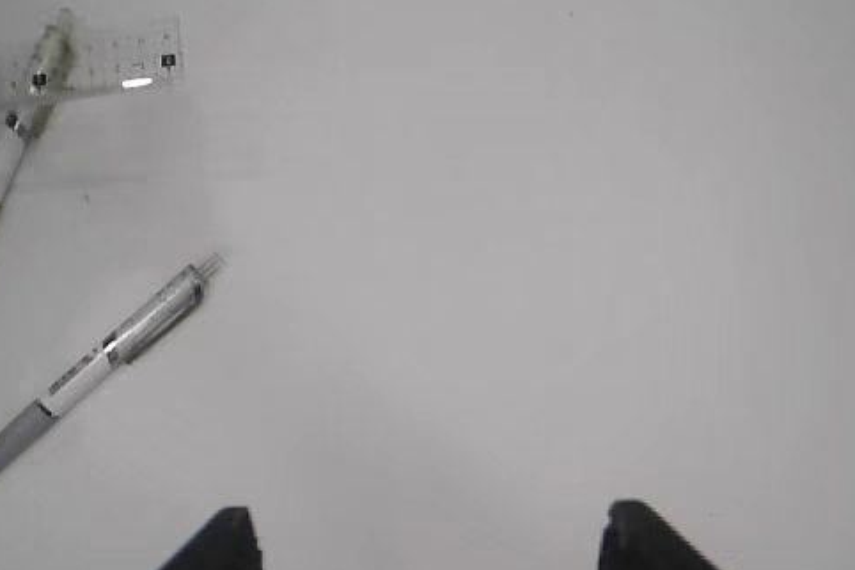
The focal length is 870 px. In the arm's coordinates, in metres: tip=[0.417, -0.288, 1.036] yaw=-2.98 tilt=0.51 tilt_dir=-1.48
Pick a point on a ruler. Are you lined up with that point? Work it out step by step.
Ruler: at (43, 64)
Where the gripper would land: (390, 454)
Error right in the picture ≈ -0.156 m
Error up in the picture ≈ 0.176 m
Picture right, in the arm's axes = (cos(yaw), sin(yaw)) = (cos(-2.98), sin(-2.98)) = (-0.987, -0.161)
Picture up, in the arm's axes = (-sin(yaw), cos(yaw)) = (0.161, -0.987)
Move = error right · picture right + error up · picture up = -0.156 · (-0.987, -0.161) + 0.176 · (0.161, -0.987) = (0.182, -0.149) m
Target = tip + move = (0.417, -0.288) + (0.182, -0.149) = (0.599, -0.437) m
Length of the move = √(0.182² + (-0.149)²) = 0.235 m
Lined up (within 0.02 m)? 0.235 ≥ 0.02, so no
